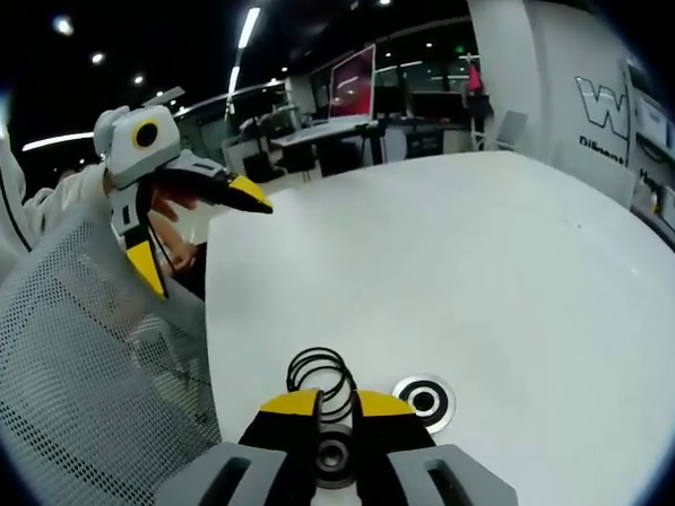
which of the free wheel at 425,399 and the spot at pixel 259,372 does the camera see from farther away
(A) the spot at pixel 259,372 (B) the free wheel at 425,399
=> (A)
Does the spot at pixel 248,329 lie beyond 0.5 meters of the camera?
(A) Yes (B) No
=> (B)
